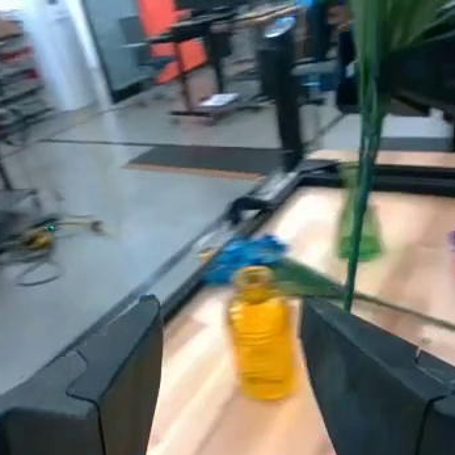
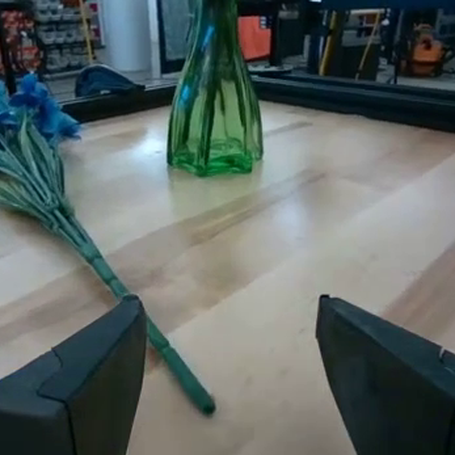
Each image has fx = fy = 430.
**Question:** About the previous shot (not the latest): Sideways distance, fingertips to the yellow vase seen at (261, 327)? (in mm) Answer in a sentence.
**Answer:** The arm's lateral step to align the jaws with the yellow vase seen at (261, 327) is 49 mm right.

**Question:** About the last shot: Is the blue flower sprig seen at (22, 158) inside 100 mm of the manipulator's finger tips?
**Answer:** No

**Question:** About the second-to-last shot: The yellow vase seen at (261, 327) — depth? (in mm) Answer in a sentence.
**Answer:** From the lens, the yellow vase seen at (261, 327) is about 382 mm away.

